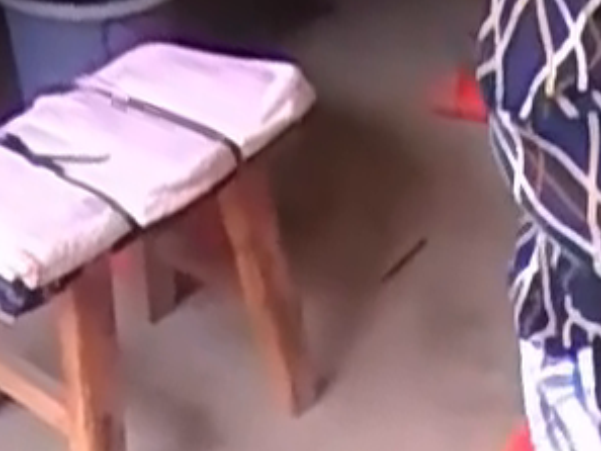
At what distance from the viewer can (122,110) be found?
1511mm

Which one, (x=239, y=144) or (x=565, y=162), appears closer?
(x=565, y=162)

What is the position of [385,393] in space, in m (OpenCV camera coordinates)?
(0.090, 0.177, 1.608)

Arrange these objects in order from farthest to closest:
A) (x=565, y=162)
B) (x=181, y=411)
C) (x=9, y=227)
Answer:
(x=181, y=411) > (x=9, y=227) > (x=565, y=162)

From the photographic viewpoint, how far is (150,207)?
1372 mm

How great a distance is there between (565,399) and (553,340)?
0.115ft

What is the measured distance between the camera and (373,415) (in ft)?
5.309

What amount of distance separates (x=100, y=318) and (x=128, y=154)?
15.6 cm

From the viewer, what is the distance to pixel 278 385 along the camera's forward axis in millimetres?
1655

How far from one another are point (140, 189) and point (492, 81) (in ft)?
2.069

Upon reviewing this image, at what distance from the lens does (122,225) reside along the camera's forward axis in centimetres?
133.1

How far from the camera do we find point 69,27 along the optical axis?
196.5cm

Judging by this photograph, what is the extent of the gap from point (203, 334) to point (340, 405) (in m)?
0.183

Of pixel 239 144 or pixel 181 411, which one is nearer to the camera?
pixel 239 144

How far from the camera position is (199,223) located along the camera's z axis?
159.5 cm

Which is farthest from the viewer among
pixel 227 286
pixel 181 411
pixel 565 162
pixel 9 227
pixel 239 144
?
pixel 181 411

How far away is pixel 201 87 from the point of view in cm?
153.2

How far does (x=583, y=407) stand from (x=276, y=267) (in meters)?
0.823

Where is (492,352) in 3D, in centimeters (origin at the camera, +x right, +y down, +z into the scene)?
(22.0, 14.6, 174.3)

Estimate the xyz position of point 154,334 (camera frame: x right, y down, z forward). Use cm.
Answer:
(-16.8, 12.6, 176.2)

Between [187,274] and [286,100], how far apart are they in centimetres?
27.3

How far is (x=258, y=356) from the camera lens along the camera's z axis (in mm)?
1663

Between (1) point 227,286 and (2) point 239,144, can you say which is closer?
(2) point 239,144
